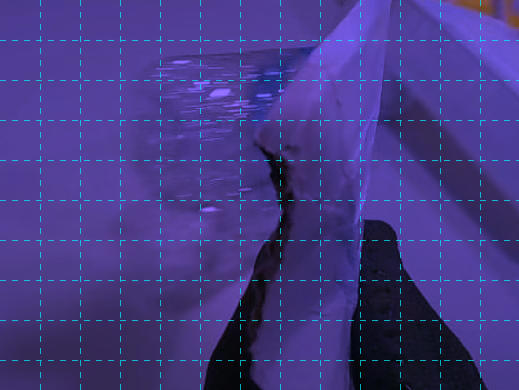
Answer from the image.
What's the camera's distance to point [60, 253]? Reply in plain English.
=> It's 16.7 centimeters away.
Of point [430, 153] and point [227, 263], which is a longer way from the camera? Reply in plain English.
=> Probably point [430, 153].
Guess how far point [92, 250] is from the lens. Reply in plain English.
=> 16.9 centimeters.
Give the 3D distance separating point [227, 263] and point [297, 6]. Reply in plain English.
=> My estimate is 23.7 centimeters.
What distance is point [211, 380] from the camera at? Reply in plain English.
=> Roughly 6.7 centimeters.
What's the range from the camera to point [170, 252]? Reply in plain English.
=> 17.3 centimeters or so.
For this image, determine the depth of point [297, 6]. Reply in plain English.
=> It's roughly 33.8 centimeters from the lens.
